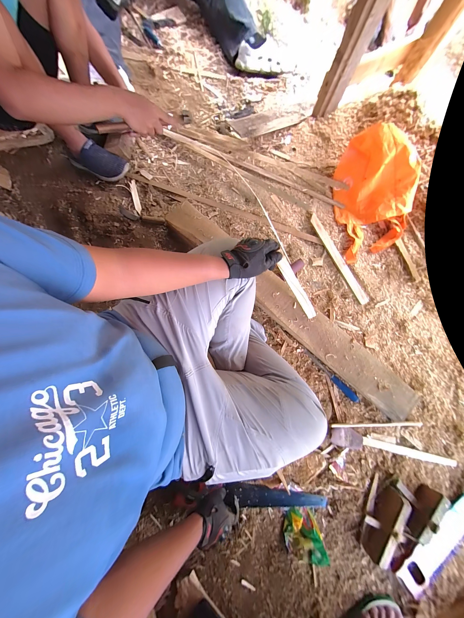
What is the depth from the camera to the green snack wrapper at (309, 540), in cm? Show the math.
Edge pixels: (294, 507), (313, 565)
Real size parallel to the image plane ≈ 18.5 cm
Apparent size = √((313 - 294)² + (565 - 507)²) = 61 px
Focal length ≈ 200 px
Distance from the camera = focal length · real size / apparent size = 200 · 18.5 / 61 = 60.7 cm
